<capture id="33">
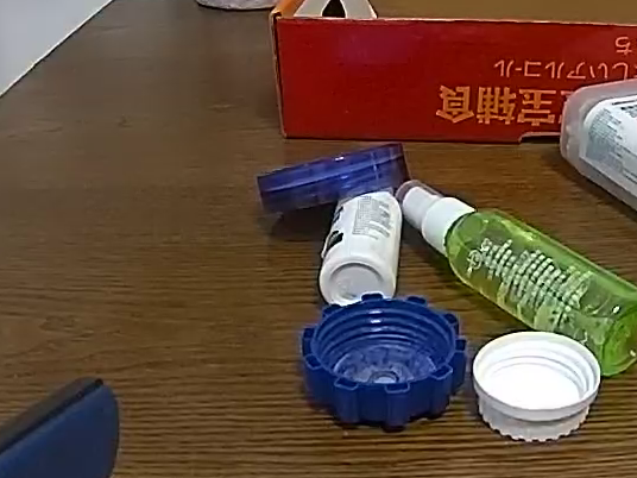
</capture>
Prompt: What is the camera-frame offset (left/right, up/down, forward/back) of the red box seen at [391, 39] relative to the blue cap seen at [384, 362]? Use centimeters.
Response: right by 0.0, then up by 13.0, then forward by 17.3

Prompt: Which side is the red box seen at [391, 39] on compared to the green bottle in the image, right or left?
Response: left

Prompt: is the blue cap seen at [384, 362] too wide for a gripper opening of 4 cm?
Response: yes

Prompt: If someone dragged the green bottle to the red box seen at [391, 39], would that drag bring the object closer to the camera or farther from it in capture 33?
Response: farther

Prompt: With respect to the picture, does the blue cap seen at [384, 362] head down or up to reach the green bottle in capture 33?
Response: up

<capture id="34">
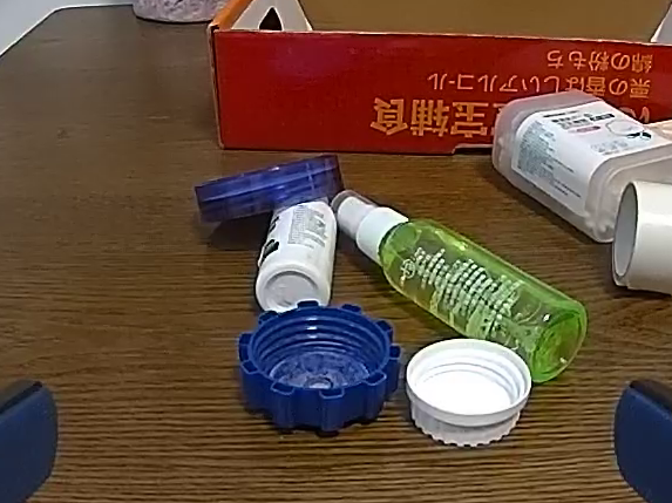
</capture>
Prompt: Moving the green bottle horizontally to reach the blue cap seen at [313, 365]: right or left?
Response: left

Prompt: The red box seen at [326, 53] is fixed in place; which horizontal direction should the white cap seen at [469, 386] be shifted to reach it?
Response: left

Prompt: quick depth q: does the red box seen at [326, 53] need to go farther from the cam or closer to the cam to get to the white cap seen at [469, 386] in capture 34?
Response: closer

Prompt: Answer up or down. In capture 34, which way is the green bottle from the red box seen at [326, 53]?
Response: down

